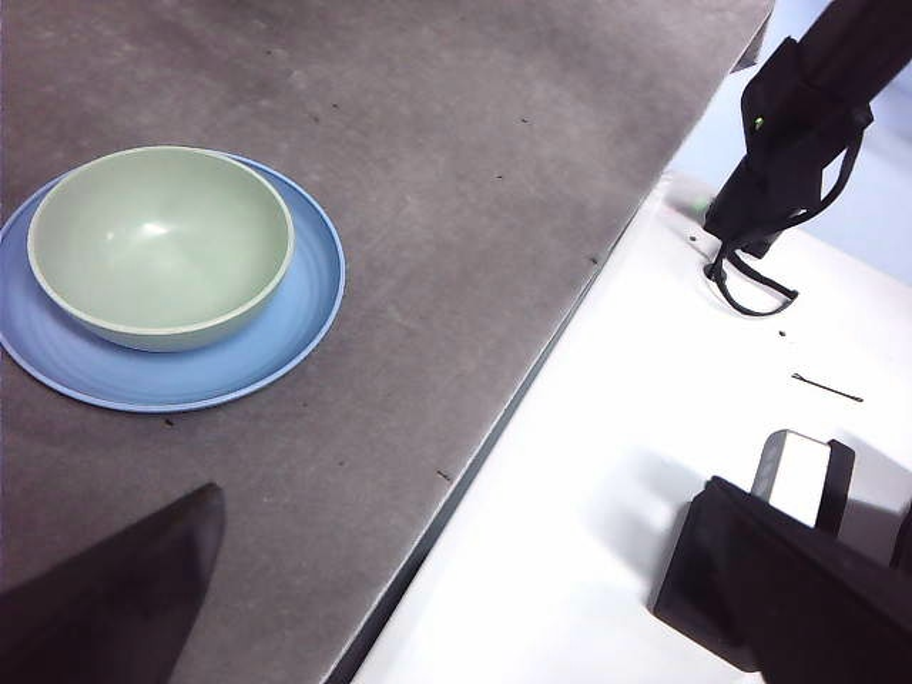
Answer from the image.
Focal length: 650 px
(1) to line up with the blue plate located at (96, 371), should the gripper go left or right?
Solution: left
(2) Need to move the gripper away from the bowl located at (163, 245) — which way sideways should it go?
Solution: right
(3) Does pushing the gripper 20 cm ahead make its fingertips overshoot the bowl located at (163, 245)? Return a boolean.
Solution: false
(4) Which direction, right or left, gets the white platform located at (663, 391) over to the blue plate located at (96, 371)?
Solution: left
(5) Answer up or down. In the frame, which way is the blue plate located at (96, 371) from the bowl located at (163, 245)?
Solution: down
(6) Starting at the bowl located at (163, 245) in the picture, would you move down or up to reach the white platform?
Solution: down
